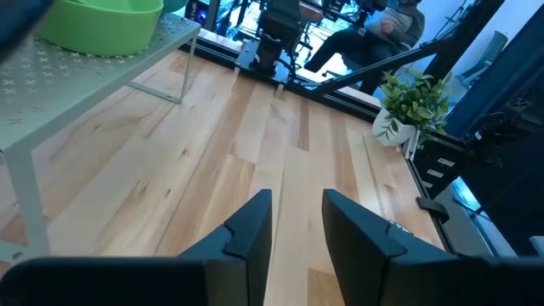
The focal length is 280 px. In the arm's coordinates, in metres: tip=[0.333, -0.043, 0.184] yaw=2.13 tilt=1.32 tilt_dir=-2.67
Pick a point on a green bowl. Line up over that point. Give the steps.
Green bowl: pixel (104, 28)
Spot straight below the gripper: below the image
Gap right in the image ≈ -0.152 m
Gap up in the image ≈ 0.164 m
Image right, in the arm's axes = (cos(yaw), sin(yaw)) = (cos(2.13), sin(2.13)) = (-0.531, 0.848)
Image up, in the arm's axes = (-sin(yaw), cos(yaw)) = (-0.848, -0.531)
Move = gap right × image right + gap up × image up = -0.152 × (-0.531, 0.848) + 0.164 × (-0.848, -0.531) = (-0.058, -0.216) m
Target = tip + move = (0.333, -0.043) + (-0.058, -0.216) = (0.275, -0.259) m
Length of the move = √((-0.058)² + (-0.216)²) = 0.224 m
Lined up before moving (within 0.02 m)? 0.224 ≥ 0.02, so no
